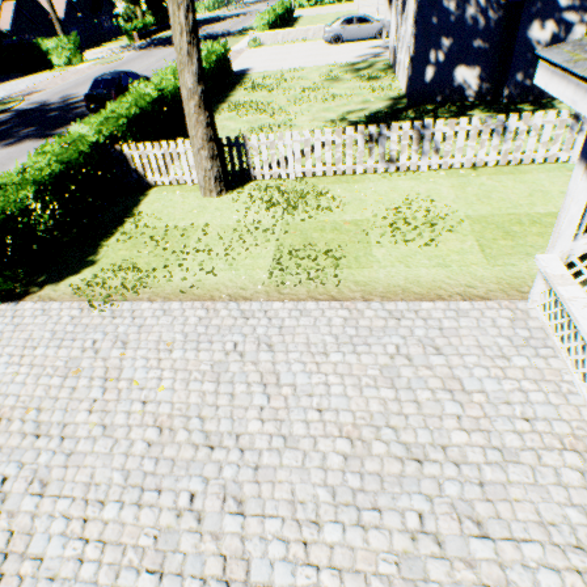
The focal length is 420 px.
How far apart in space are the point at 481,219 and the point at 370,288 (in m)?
3.40

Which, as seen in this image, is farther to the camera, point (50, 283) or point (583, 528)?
point (50, 283)

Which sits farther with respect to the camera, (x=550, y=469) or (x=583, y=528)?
(x=550, y=469)

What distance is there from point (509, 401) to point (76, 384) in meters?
6.13

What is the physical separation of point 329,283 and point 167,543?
16.1ft

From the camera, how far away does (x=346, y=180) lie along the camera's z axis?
11.5 metres

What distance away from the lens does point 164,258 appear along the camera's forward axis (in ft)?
29.6

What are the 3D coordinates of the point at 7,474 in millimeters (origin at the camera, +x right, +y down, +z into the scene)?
(-3666, 2325, 5083)

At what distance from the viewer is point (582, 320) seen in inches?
206

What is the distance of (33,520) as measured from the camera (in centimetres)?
460

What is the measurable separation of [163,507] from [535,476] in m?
4.13

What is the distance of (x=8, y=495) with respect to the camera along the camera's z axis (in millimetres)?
4858

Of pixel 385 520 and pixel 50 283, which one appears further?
pixel 50 283

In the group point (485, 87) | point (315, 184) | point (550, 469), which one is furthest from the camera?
point (485, 87)

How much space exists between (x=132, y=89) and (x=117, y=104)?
4.13 feet

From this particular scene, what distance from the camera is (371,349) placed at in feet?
21.0

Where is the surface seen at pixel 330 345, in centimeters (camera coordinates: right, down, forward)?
(56, 81, 654)

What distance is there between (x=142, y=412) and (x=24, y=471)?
1.58 metres

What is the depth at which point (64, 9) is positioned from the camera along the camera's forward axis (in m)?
47.1

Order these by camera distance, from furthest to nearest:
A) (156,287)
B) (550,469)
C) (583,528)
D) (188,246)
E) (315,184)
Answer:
1. (315,184)
2. (188,246)
3. (156,287)
4. (550,469)
5. (583,528)

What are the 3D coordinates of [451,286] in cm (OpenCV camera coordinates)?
(271, -12, 748)

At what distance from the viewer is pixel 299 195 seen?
1095 centimetres

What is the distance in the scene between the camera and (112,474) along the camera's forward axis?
500cm
